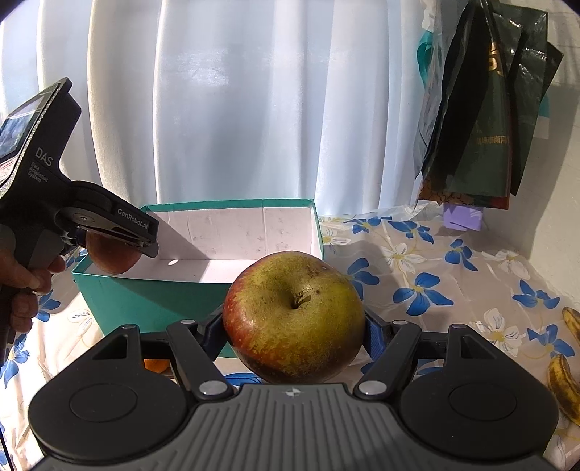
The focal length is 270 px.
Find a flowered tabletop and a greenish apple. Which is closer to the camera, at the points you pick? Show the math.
Flowered tabletop: pixel (435, 275), depth ≈ 39.8 cm
Greenish apple: pixel (293, 317), depth ≈ 9.9 cm
Depths: 9.9 < 39.8
Closer: greenish apple
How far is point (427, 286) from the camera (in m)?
0.377
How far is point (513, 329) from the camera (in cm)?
27.4
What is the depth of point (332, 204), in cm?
59.5
